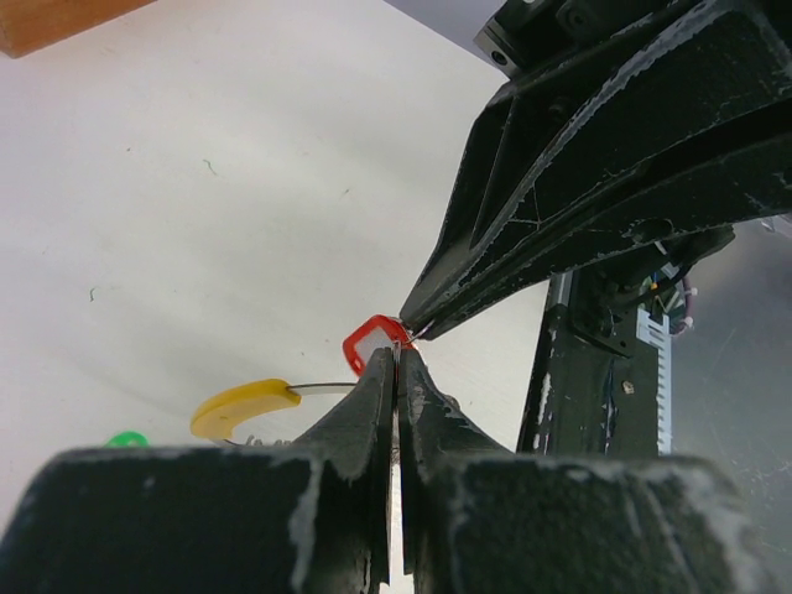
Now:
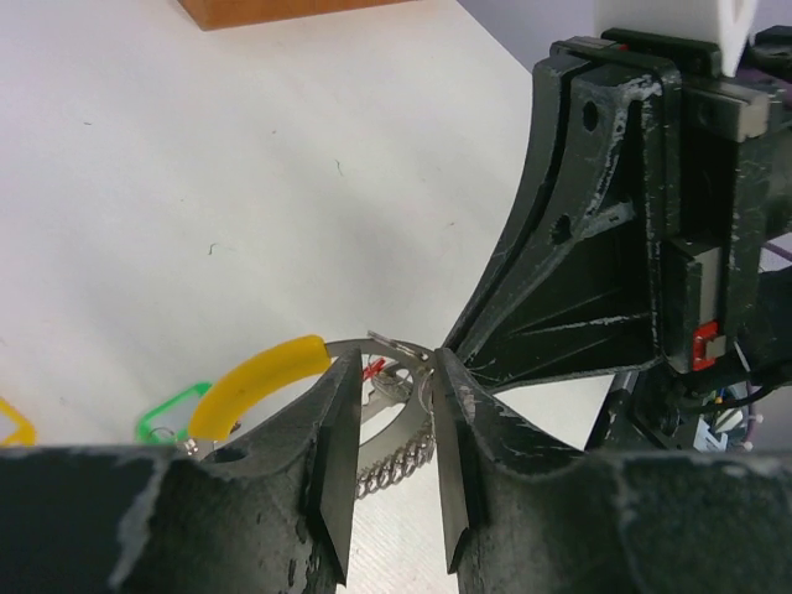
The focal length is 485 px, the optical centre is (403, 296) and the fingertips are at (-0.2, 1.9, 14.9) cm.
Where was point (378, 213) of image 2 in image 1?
[266, 202]
